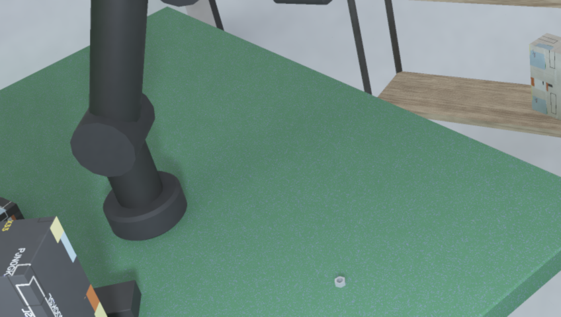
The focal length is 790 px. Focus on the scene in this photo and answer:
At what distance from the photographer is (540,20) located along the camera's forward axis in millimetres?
2715

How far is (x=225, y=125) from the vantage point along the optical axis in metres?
1.05

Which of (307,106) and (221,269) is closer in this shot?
(221,269)

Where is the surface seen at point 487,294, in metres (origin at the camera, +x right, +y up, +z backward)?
(0.187, -0.123, -0.714)

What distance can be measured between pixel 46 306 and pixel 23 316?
20 mm

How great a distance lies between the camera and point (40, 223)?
2.005ft

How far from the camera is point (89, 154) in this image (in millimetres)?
830

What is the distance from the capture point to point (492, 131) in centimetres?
226.3

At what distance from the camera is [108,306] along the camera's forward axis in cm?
78.1

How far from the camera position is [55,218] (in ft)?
2.01

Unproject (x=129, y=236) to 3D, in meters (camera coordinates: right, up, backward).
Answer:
(-0.170, -0.088, -0.885)

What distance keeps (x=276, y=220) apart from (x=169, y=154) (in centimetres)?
22.2

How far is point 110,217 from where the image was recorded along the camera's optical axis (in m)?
0.88

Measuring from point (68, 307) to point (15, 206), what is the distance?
0.38 m

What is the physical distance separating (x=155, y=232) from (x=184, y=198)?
0.06 meters

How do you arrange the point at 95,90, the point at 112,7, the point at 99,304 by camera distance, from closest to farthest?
1. the point at 99,304
2. the point at 112,7
3. the point at 95,90

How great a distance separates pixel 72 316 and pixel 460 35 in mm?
2340

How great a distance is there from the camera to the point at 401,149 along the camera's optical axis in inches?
36.22

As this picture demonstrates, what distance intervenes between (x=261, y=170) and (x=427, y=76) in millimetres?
1111

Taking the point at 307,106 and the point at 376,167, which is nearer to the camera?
the point at 376,167

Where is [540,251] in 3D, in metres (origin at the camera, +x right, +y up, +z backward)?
(0.244, -0.087, -0.742)

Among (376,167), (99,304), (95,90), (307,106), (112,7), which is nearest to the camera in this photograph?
(99,304)

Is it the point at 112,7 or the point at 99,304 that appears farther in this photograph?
the point at 112,7
